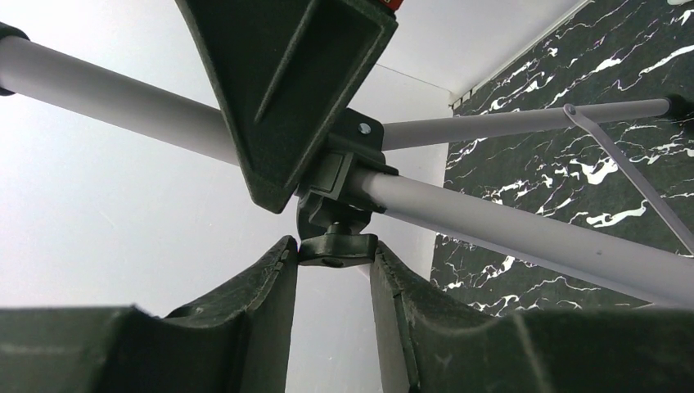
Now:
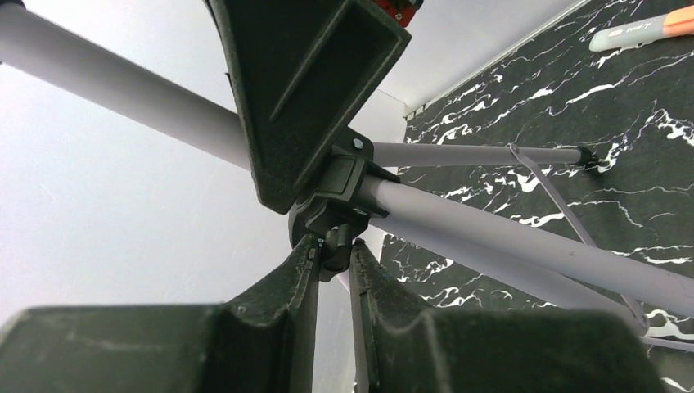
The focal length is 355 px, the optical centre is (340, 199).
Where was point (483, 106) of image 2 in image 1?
[536, 86]
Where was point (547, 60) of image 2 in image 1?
[612, 23]
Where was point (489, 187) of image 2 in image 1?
[549, 180]
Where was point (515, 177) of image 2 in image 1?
[579, 167]
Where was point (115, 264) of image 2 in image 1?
[172, 283]
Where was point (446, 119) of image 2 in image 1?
[495, 105]
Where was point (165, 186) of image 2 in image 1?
[211, 204]
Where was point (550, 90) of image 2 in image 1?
[618, 59]
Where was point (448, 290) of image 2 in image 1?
[506, 298]
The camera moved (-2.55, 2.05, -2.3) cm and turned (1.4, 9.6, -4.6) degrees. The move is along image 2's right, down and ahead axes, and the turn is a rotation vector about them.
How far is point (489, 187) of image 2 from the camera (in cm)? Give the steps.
Same point in image 1: (549, 180)
Lens distortion: small
Corrected for the turn = (549, 180) rotated by (-1.4, -9.6, 4.6) degrees = (476, 203)
Parallax in y = 203 - 187 = 16 px
Pixels from centre = 203 - 199 = 4 px
Depth = (focal length * move down - pixels from centre * move ahead) / parallax = (355 * 2.05 - 4 * (-2.3)) / 16 = (727.75 - (-9.2)) / 16 = 736.95 / 16 = 46.1 cm
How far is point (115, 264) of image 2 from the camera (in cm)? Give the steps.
Same point in image 1: (172, 283)
Lens distortion: small
Corrected for the turn = (172, 283) rotated by (-1.4, -9.6, 4.6) degrees = (83, 284)
Parallax in x = 83 - 115 = -32 px
Pixels from centre = 83 - 340 = -257 px
Depth = (focal length * move right - pixels from centre * move ahead) / parallax = (355 * (-2.55) - (-257) * (-2.3)) / (-32) = (-905.25 - 591.1) / (-32) = -1496.35 / (-32) = 46.8 cm
